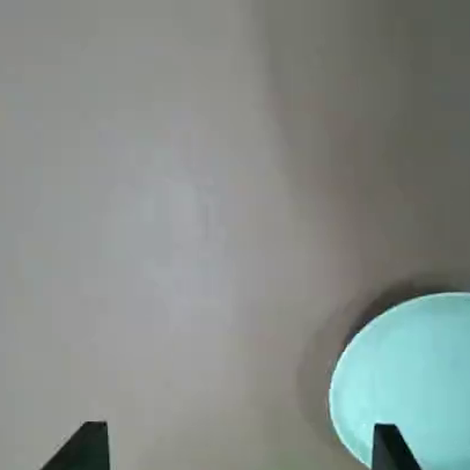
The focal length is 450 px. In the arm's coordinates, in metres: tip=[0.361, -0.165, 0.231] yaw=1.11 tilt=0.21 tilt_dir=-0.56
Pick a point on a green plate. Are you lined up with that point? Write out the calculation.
Green plate: pixel (445, 382)
Going straight down, the gripper lands at: (267, 253)
Error right in the picture ≈ 0.162 m
Error up in the picture ≈ -0.123 m
Picture right, in the arm's axes = (cos(yaw), sin(yaw)) = (cos(1.11), sin(1.11)) = (0.445, 0.896)
Picture up, in the arm's axes = (-sin(yaw), cos(yaw)) = (-0.896, 0.445)
Move = error right * picture right + error up * picture up = 0.162 * (0.445, 0.896) + (-0.123) * (-0.896, 0.445) = (0.182, 0.090) m
Target = tip + move = (0.361, -0.165) + (0.182, 0.090) = (0.543, -0.075) m
Distance to move = sqrt(0.182^2 + 0.090^2) = 0.203 m
Lined up (within 0.02 m)? 0.203 >= 0.02, so no
